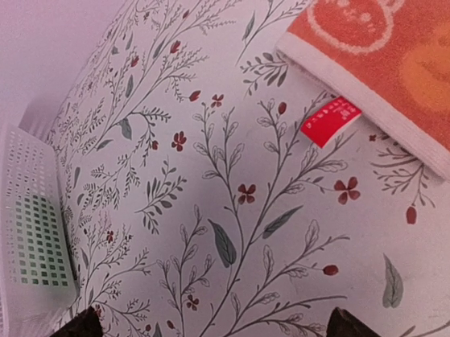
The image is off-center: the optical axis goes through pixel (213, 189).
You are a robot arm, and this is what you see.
[request] How is the small red label positioned relative to the gripper's fingertips? Answer with x, y, z in inches, where the camera axes are x forward, y left, z up.
[reply] (1.0, -2.2, 3.3)
